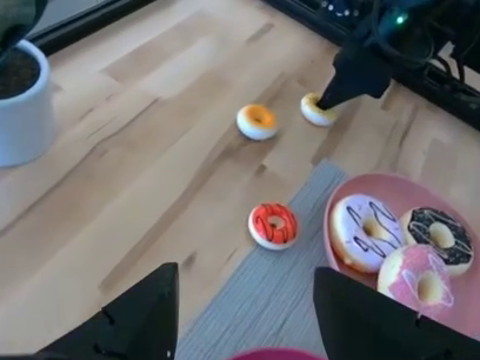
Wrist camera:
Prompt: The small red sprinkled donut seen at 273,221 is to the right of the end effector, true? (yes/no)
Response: yes

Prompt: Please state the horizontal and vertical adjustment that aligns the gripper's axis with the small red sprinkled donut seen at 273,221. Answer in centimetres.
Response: right by 5.1 centimetres, then down by 9.6 centimetres

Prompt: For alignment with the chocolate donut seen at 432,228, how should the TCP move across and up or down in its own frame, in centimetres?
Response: right by 23.9 centimetres, then down by 11.0 centimetres

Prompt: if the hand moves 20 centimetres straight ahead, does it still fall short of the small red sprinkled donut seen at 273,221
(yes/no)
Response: yes

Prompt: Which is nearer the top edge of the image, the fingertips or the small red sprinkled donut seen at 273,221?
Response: the small red sprinkled donut seen at 273,221

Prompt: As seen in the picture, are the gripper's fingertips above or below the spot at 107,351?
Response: above

